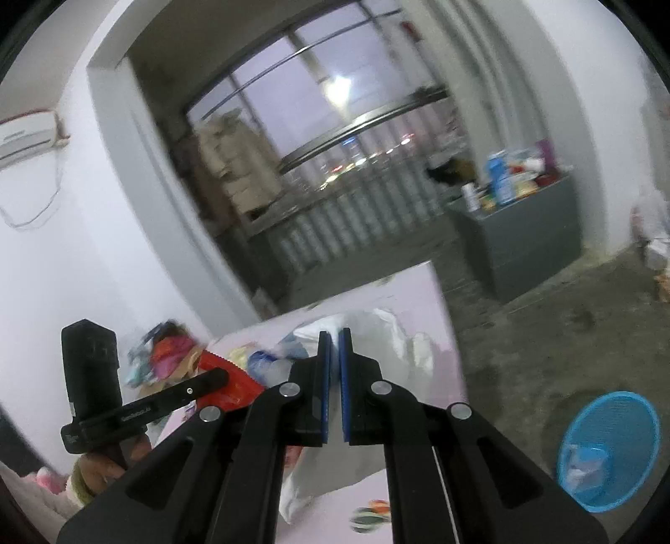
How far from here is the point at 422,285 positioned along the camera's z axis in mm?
499

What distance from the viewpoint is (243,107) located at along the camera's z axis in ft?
6.871

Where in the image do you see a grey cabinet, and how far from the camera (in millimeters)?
(527, 247), 789 millimeters

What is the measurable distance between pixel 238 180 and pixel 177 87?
162.8cm

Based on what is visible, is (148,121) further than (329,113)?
No

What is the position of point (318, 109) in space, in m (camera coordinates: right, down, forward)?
(-0.138, -1.537, 2.011)

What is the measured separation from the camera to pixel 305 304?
2009mm

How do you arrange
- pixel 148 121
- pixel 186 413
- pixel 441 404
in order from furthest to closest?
pixel 148 121 → pixel 186 413 → pixel 441 404

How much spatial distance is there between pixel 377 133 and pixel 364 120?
160mm

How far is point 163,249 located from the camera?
3.847 ft

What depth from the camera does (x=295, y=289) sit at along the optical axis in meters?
2.407

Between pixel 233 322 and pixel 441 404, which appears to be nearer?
pixel 441 404

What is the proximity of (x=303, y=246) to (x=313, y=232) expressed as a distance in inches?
7.48

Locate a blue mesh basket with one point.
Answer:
(606,451)

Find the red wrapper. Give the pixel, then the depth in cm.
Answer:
(238,386), 20.1 cm

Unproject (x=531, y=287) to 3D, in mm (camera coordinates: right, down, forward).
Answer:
(838, 47, 857)

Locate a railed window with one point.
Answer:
(335, 188)

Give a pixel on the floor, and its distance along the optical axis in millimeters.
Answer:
[523, 334], 728 millimeters

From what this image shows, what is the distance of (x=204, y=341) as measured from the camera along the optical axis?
133.8 centimetres

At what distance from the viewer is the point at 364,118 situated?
189.3 cm

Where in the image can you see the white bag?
(393,347)

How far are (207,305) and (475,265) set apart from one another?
141.7 cm

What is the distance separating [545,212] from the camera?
0.718 m
